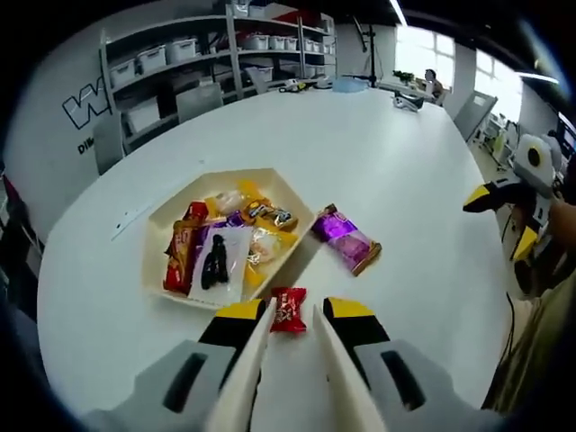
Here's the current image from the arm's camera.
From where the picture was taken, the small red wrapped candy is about 148 millimeters away.
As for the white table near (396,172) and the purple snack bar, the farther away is the white table.
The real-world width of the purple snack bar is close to 33 millimeters.
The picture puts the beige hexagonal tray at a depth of 213 millimeters.
